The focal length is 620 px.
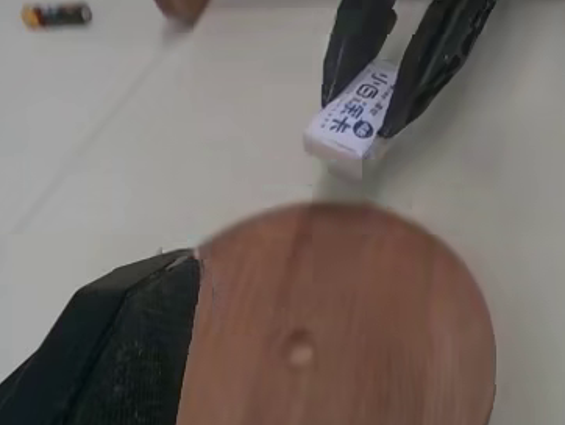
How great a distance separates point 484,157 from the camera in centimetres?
26.5

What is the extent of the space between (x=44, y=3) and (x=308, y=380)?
34.8cm

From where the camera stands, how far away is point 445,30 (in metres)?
0.225

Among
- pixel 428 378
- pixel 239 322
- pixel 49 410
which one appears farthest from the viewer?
pixel 239 322

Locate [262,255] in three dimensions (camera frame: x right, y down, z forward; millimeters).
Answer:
(-7, 18, 257)

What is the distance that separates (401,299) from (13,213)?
213mm

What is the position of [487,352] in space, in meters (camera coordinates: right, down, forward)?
(0.071, 0.048, 0.205)

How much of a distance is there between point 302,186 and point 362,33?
0.254ft

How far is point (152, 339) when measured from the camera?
83 mm

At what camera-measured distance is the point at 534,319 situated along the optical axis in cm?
21.5

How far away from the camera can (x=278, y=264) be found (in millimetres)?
252

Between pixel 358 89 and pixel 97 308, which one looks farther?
pixel 358 89

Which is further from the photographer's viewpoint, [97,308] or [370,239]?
[370,239]

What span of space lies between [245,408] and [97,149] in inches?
7.45

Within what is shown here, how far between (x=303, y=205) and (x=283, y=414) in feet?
0.299

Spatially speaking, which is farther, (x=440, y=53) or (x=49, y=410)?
(x=440, y=53)

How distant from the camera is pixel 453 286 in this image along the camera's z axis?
0.736 feet

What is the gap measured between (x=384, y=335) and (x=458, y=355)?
0.090 feet

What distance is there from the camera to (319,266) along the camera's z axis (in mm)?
246

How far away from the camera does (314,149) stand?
24.9 centimetres

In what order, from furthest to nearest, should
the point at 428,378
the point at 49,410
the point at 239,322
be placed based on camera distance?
the point at 239,322 > the point at 428,378 > the point at 49,410

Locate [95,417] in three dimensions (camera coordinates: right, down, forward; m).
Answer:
(-0.019, 0.022, 0.067)

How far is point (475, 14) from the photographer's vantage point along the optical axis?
0.744 ft
